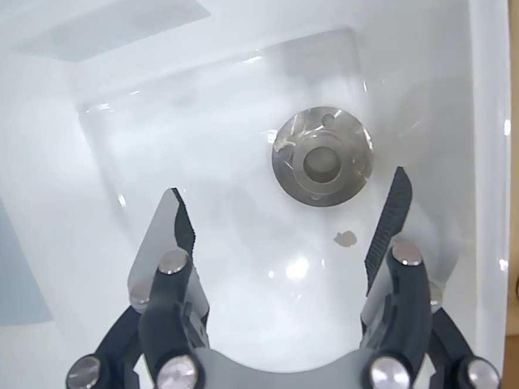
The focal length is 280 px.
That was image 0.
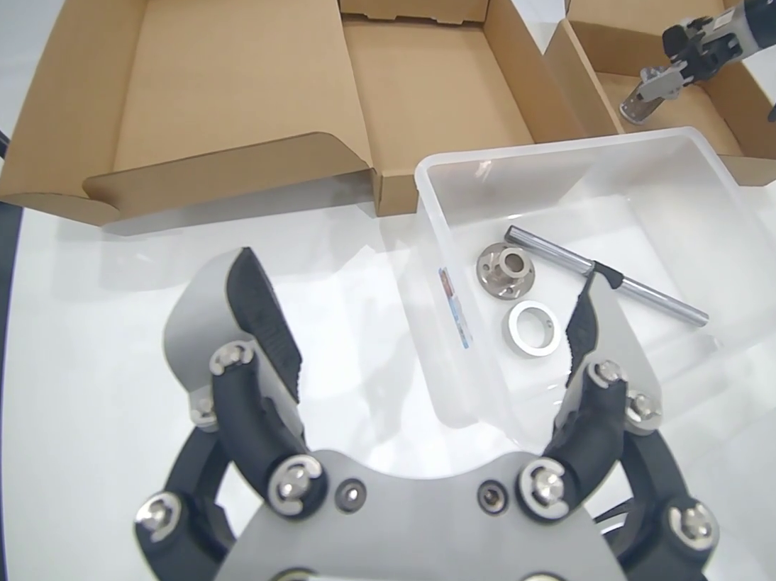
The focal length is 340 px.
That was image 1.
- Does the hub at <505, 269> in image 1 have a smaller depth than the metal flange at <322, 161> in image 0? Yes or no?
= no
